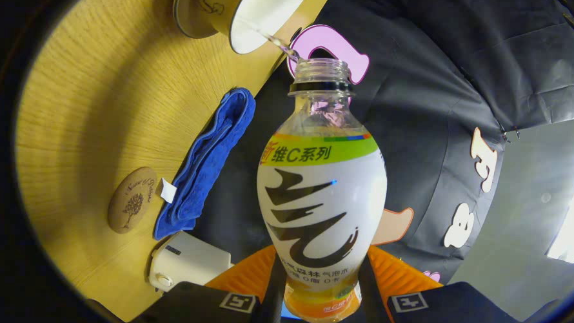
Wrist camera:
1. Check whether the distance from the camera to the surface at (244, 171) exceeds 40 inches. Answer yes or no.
no
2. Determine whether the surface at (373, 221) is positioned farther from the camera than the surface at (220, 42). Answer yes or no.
no
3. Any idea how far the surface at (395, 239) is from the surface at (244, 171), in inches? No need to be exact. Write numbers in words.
twenty-two inches
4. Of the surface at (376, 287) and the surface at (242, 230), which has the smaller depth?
the surface at (376, 287)
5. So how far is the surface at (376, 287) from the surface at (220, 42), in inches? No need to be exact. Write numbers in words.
twelve inches
